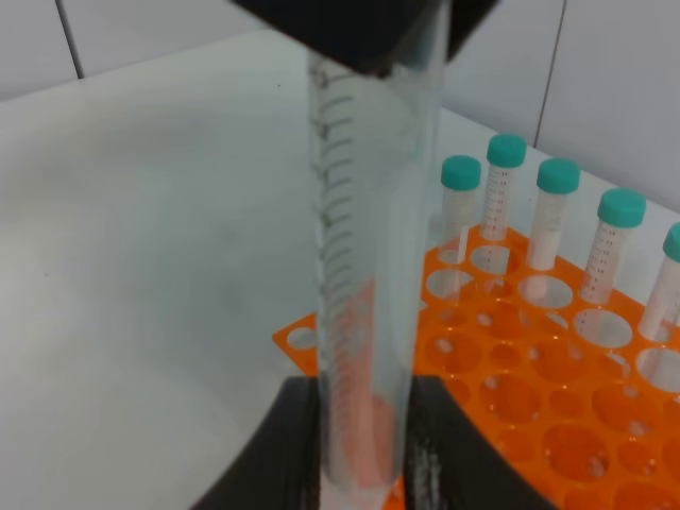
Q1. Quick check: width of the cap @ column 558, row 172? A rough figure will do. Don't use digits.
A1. Two centimetres.

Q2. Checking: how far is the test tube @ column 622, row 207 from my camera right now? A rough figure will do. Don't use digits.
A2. Thirty centimetres.

